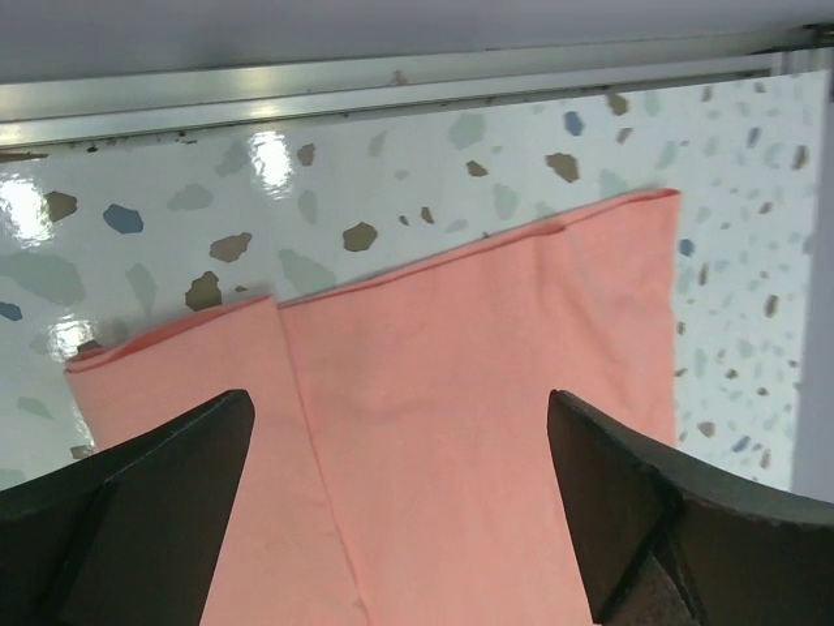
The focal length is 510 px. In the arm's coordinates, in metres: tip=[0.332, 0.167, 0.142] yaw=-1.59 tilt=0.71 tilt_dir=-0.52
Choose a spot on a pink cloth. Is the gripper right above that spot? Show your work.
Pink cloth: pixel (398, 502)
Where the gripper would land: (311, 312)
Offset right in the image ≈ 0.047 m
Offset up in the image ≈ -0.125 m
Image right, in the arm's axes = (cos(yaw), sin(yaw)) = (cos(-1.59), sin(-1.59)) = (-0.019, -1.000)
Image up, in the arm's axes = (-sin(yaw), cos(yaw)) = (1.000, -0.019)
Move = offset right × image right + offset up × image up = 0.047 × (-0.019, -1.000) + (-0.125) × (1.000, -0.019) = (-0.126, -0.045) m
New position = tip + move = (0.332, 0.167) + (-0.126, -0.045) = (0.206, 0.122) m
Distance to move = √((-0.126)² + (-0.045)²) = 0.134 m
Lined up (within 0.02 m)? 0.134 ≥ 0.02, so no
